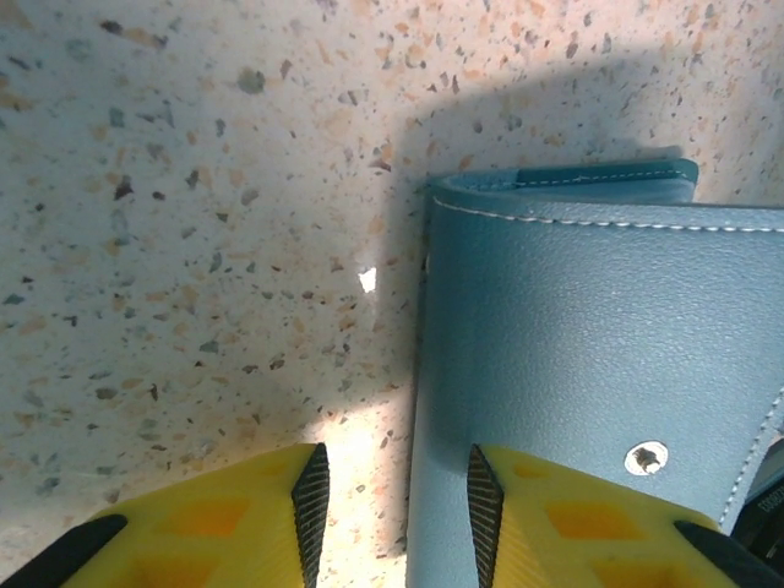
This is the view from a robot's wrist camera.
Report the snap-dot cover seen at (588, 355)'s offset above or below the gripper's aim line in the gripper's frame.
A: up by 2.4 centimetres
B: down by 2.4 centimetres
A
To grab the snap-dot cover seen at (588, 355), do I steer left or right?
A: right
B: left
A
